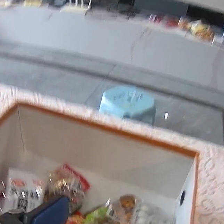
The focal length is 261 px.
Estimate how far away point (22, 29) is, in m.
1.631
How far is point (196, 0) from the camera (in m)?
1.562
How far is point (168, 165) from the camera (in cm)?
37.7
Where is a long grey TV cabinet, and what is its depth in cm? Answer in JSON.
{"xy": [118, 41], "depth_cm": 159.4}
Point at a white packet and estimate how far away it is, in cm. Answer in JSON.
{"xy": [24, 191], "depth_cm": 33.0}
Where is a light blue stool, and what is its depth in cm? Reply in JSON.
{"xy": [126, 104], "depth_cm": 107.8}
